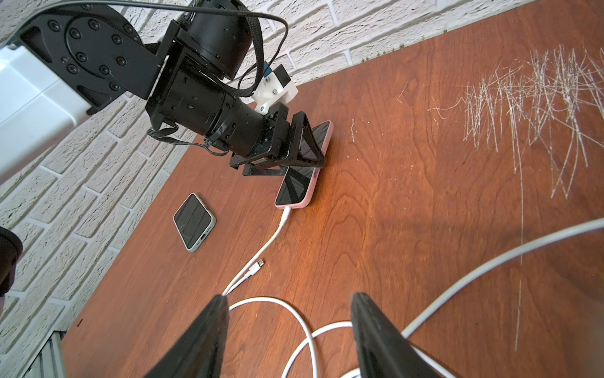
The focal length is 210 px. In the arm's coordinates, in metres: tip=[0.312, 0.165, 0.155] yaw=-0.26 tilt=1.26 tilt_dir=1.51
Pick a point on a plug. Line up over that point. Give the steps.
Plug: at (285, 214)
Spot straight below the gripper: (378, 350)
Gap right in the picture ~ -0.091 m
Gap up in the picture ~ 0.156 m
Picture right, in the arm's axes = (cos(yaw), sin(yaw)) = (cos(-0.26), sin(-0.26)) = (0.966, -0.257)
Picture up, in the arm's axes = (-sin(yaw), cos(yaw)) = (0.257, 0.966)
Move = gap right * picture right + gap up * picture up = -0.091 * (0.966, -0.257) + 0.156 * (0.257, 0.966) = (-0.048, 0.174) m
Goal = tip + move = (0.312, 0.165) + (-0.048, 0.174) = (0.264, 0.339) m
Length of the move = sqrt((-0.048)**2 + 0.174**2) = 0.180 m
Lined up before the move (within 0.02 m)? 0.180 >= 0.02, so no
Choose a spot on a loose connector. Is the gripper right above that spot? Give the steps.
Loose connector: at (258, 265)
Spot straight below the gripper: (378, 350)
Gap right in the picture ~ -0.140 m
Gap up in the picture ~ 0.098 m
Picture right, in the arm's axes = (cos(yaw), sin(yaw)) = (cos(-0.26), sin(-0.26)) = (0.966, -0.257)
Picture up, in the arm's axes = (-sin(yaw), cos(yaw)) = (0.257, 0.966)
Move = gap right * picture right + gap up * picture up = -0.140 * (0.966, -0.257) + 0.098 * (0.257, 0.966) = (-0.110, 0.131) m
Goal = tip + move = (0.312, 0.165) + (-0.110, 0.131) = (0.202, 0.296) m
Length of the move = sqrt((-0.110)**2 + 0.131**2) = 0.171 m
Lined up (within 0.02 m)? 0.171 >= 0.02, so no
